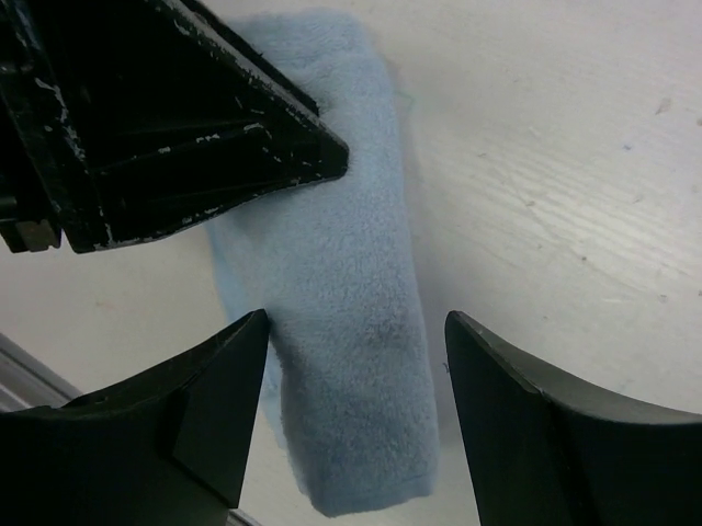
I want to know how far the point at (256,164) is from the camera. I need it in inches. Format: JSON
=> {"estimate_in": 5.2}
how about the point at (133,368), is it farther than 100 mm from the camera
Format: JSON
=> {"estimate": true}
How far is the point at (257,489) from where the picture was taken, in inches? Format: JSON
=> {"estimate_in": 9.0}
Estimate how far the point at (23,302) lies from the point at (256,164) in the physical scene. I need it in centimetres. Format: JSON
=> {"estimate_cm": 22.6}
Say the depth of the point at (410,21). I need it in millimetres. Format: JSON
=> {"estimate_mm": 195}
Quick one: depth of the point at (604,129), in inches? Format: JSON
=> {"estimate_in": 7.0}
